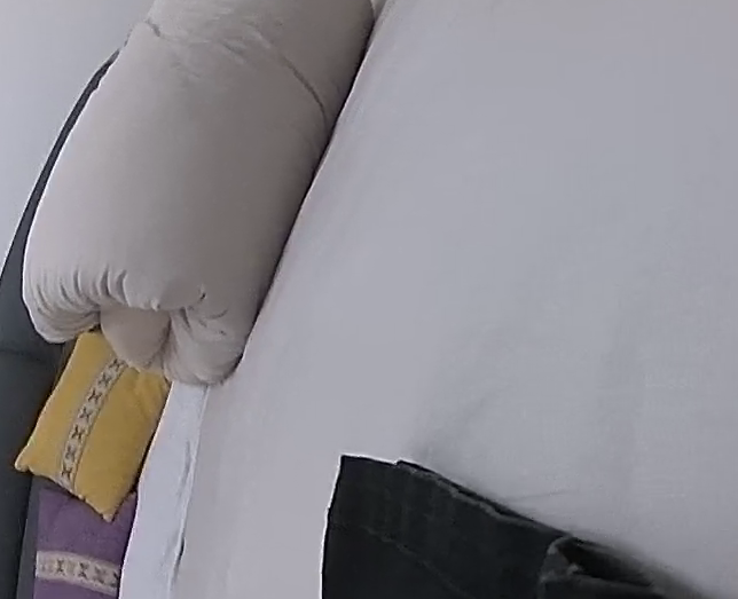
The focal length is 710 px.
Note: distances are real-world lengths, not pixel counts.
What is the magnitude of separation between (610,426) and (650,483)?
0.074 feet

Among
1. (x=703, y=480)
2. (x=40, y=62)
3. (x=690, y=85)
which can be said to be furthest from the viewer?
(x=40, y=62)

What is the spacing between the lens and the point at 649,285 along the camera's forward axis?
0.523 ft

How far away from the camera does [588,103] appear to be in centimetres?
23.6

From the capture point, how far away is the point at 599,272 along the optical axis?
183 millimetres

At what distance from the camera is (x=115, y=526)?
155.2cm

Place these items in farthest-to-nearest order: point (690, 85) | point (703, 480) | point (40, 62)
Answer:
point (40, 62) → point (690, 85) → point (703, 480)

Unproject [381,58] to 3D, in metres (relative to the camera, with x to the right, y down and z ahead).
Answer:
(0.000, -0.286, 0.819)

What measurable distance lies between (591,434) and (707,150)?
0.075m

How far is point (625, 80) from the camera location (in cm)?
21.6

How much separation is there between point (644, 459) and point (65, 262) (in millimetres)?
912

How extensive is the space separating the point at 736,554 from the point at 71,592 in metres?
1.750

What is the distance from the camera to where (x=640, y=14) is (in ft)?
0.744

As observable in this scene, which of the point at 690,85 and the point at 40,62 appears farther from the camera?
the point at 40,62

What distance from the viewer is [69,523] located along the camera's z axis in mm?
1610

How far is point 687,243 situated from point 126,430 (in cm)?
165.2

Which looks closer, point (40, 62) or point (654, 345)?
point (654, 345)

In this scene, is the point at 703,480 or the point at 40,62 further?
the point at 40,62

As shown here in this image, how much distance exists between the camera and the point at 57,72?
78.00 inches

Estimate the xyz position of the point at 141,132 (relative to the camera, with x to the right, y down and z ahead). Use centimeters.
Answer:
(-29.8, -22.3, 87.1)

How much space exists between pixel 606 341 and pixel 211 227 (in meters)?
0.748

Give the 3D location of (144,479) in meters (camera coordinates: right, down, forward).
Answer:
(-0.534, 0.379, 1.571)

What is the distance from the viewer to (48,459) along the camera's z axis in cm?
165.3
